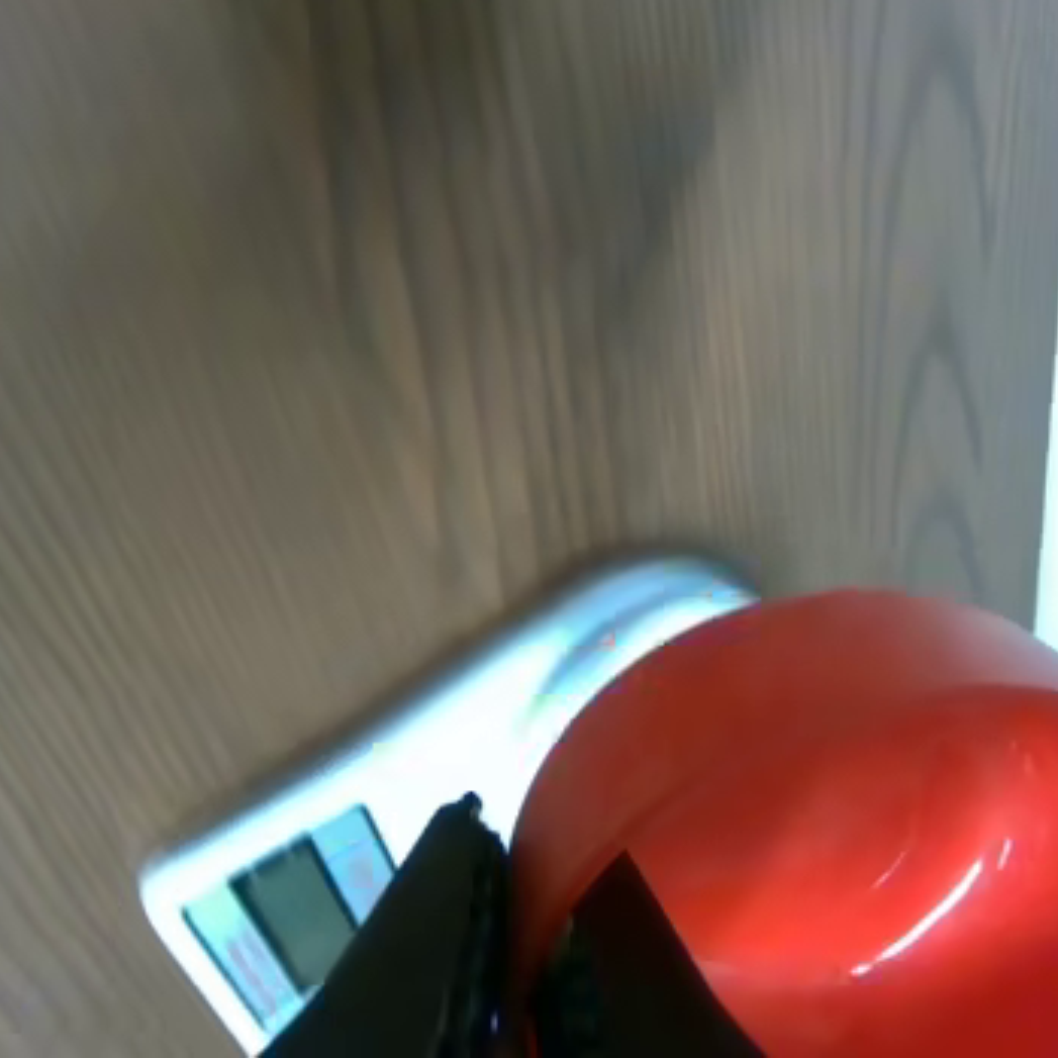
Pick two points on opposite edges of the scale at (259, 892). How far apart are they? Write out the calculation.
Actual span: about 19.1 cm
Edge pixels: (186, 972), (662, 559)
Span in pixels = sqrt((662 - 186)^2 + (972 - 559)^2) = 630 px
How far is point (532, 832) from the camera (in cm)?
8.2
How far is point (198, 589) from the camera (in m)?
0.25
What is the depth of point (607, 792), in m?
0.08
